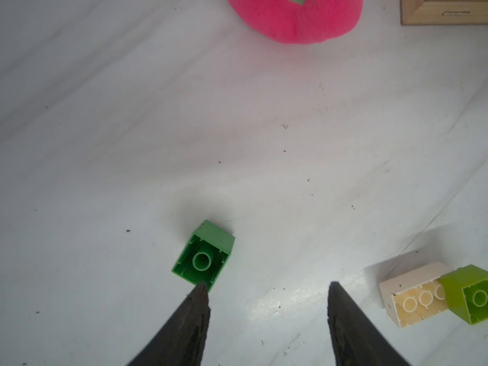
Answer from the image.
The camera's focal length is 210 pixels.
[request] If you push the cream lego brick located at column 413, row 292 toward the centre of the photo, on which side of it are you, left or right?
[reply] right
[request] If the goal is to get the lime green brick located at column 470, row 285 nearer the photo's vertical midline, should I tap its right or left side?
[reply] right
